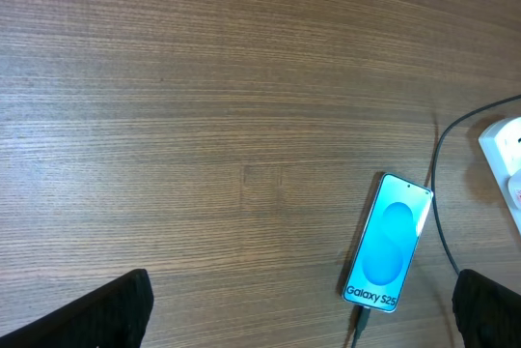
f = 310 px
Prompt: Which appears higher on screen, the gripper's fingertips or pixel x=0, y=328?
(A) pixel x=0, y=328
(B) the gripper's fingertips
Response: B

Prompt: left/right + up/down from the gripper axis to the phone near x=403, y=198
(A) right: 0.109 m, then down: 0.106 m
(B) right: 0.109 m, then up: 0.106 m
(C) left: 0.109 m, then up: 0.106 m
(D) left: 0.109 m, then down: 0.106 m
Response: A

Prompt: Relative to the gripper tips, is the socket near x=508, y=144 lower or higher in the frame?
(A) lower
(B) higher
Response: B

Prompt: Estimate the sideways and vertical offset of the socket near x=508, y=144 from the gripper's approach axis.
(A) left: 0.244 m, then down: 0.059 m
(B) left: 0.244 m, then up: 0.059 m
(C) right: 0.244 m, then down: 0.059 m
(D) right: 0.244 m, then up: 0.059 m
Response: C

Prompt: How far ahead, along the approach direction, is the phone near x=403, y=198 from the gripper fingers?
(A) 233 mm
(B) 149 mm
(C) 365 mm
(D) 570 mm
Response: A

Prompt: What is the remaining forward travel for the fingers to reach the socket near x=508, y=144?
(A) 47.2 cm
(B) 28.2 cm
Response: B

